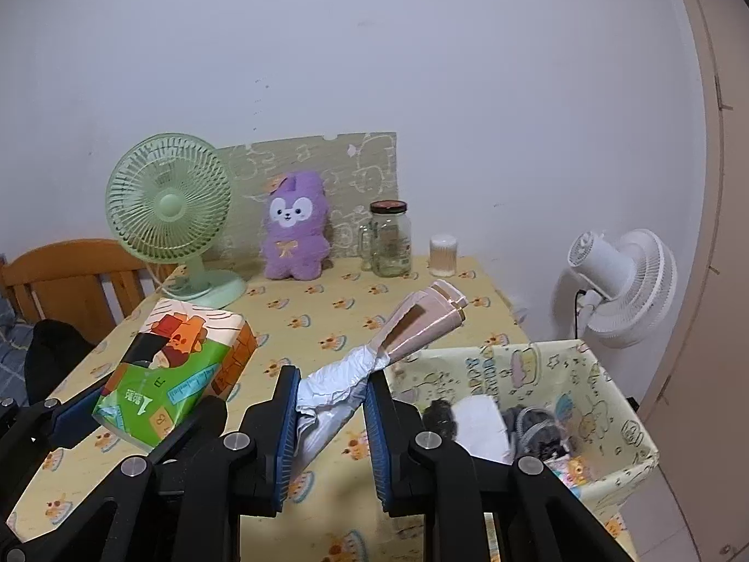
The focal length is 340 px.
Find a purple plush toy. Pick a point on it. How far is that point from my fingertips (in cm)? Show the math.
Where the fingertips would meet: at (333, 385), depth ≈ 12.9 cm
Purple plush toy: at (293, 228), depth ≈ 65.2 cm
Forward = object depth − fingertip depth = 65.2 − 12.9 = 52.3 cm
Right of the fingertips ≈ -7.3 cm
Down from the fingertips ≈ -16.1 cm
Total distance = √(forward² + right² + down²) = √(52.3² + (-7.3)² + (-16.1)²) = 55.2 cm
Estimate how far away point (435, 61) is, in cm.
56.7
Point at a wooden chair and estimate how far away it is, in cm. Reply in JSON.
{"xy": [70, 282], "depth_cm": 84.3}
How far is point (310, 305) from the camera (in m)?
0.580
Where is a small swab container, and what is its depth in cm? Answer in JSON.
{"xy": [444, 257], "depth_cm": 62.8}
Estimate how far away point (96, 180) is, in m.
0.726
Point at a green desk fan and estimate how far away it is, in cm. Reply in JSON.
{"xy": [171, 221], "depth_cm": 47.5}
